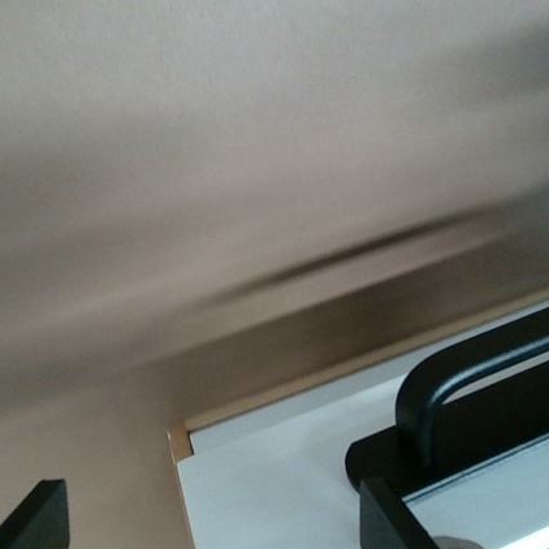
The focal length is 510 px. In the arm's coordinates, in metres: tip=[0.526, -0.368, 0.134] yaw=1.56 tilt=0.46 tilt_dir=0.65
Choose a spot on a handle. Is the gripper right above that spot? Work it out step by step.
Handle: at (502, 348)
Going straight down, the gripper lands at: (161, 305)
Error right in the picture ≈ 0.115 m
Error up in the picture ≈ 0.024 m (measured in the arm's xy plane; from this camera angle, the point appears below the landing spot)
Picture right, in the arm's axes = (cos(yaw), sin(yaw)) = (cos(1.56), sin(1.56)) = (0.011, 1.000)
Picture up, in the arm's axes = (-sin(yaw), cos(yaw)) = (-1.000, 0.011)
Move = error right × picture right + error up × picture up = 0.115 × (0.011, 1.000) + 0.024 × (-1.000, 0.011) = (-0.023, 0.115) m
Goal = tip + move = (0.526, -0.368) + (-0.023, 0.115) = (0.503, -0.253) m
Length of the move = √((-0.023)² + 0.115²) = 0.117 m
Lined up (within 0.02 m)? 0.117 ≥ 0.02, so no
